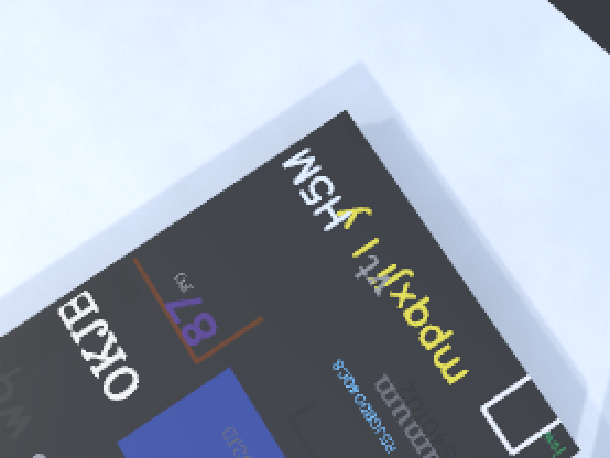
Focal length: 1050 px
[INFO] depth to the book located at [221, 428]: 37 centimetres
[INFO] the surface at [567, 406] depth: 38 centimetres
[INFO] the surface at [36, 18] range from camera: 42 centimetres
[INFO] depth to the surface at [62, 194]: 41 centimetres
